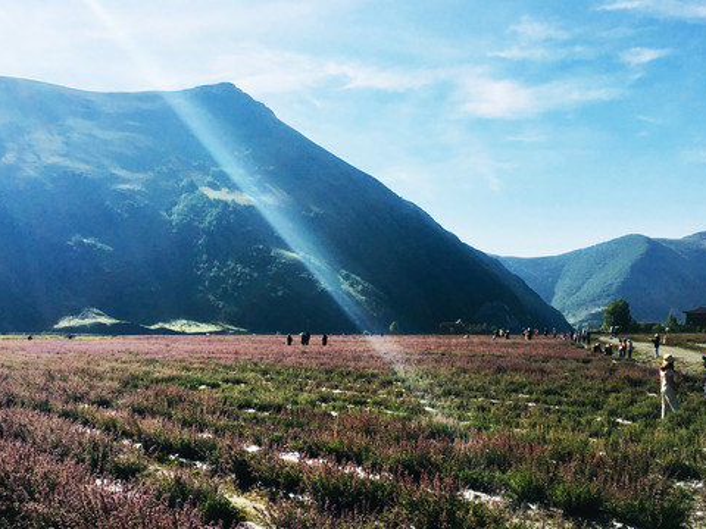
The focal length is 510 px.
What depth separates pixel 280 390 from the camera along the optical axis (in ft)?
49.7

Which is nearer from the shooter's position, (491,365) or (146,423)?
(146,423)

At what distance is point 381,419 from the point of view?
31.6 feet

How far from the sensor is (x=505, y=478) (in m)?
6.55

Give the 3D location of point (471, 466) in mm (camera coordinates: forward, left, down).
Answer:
(7146, -1686, 2883)

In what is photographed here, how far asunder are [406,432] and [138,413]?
620cm

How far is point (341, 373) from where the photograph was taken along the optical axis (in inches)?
811

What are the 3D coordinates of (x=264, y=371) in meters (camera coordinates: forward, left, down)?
(21.48, 3.73, 4.52)

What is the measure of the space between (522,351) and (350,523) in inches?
1221

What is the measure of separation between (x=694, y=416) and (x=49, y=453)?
1316cm

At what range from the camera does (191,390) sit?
15.0 m

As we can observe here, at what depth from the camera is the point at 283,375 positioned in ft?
64.3

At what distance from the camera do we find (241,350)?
3383cm

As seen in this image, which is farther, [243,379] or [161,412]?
[243,379]

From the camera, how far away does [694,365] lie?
2780 cm

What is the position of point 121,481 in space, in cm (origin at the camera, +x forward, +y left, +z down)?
(667, 300, 282)

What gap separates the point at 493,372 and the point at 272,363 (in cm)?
1026

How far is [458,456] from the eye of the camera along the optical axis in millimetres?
7366

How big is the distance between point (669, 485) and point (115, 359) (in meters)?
26.0

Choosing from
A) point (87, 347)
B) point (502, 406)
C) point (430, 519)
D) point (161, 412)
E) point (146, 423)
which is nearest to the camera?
point (430, 519)

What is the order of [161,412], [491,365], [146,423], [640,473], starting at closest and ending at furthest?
[640,473] → [146,423] → [161,412] → [491,365]

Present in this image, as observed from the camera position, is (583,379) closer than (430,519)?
No

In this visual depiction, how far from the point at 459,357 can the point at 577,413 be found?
1591 cm
